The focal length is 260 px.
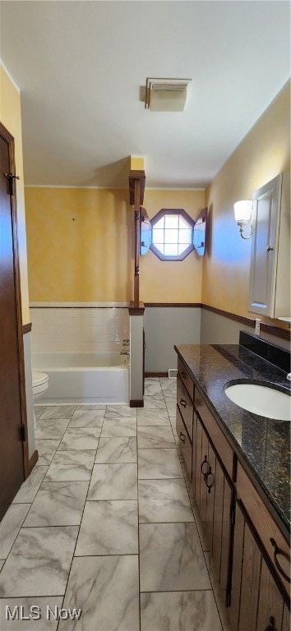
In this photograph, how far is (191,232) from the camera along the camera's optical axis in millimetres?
3574

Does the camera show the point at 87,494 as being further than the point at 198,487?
Yes

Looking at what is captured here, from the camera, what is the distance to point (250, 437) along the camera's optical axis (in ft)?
2.89

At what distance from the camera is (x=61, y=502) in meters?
1.63

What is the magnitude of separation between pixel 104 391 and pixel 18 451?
1.25 m

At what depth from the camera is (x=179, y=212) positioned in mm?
3514

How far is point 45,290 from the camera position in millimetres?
3590

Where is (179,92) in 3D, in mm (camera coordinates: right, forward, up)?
(215, 1667, 1406)

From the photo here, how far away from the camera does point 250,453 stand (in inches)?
31.6

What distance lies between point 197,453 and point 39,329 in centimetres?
282

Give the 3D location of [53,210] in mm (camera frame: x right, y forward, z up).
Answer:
(-1205, 3477, 1377)

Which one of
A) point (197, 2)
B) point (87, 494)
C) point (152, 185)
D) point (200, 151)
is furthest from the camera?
point (152, 185)

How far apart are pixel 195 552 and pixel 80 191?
370 cm

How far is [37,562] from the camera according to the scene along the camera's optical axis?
4.23 feet

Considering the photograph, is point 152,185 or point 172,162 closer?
point 172,162

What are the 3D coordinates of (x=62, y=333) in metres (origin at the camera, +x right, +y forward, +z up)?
(-1.15, 3.63, -0.24)

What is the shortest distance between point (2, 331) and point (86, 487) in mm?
1159

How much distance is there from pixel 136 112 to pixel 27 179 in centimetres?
189

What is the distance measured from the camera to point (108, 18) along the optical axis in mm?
1239

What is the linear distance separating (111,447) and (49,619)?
1112 millimetres

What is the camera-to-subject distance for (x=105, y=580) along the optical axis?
1.21 metres

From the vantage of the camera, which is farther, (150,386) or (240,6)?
(150,386)

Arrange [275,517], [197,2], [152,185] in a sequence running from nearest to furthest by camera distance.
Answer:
[275,517]
[197,2]
[152,185]
